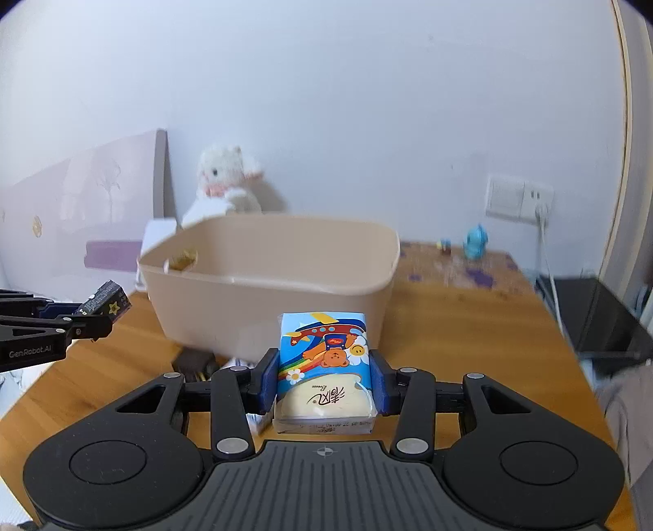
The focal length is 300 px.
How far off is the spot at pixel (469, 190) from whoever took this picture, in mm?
591

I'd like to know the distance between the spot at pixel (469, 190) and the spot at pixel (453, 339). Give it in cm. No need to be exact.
38

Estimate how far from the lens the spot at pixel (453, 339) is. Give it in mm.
375

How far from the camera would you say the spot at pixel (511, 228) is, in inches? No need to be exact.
24

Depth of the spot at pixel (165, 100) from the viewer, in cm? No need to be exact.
61

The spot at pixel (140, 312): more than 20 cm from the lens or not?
Yes.

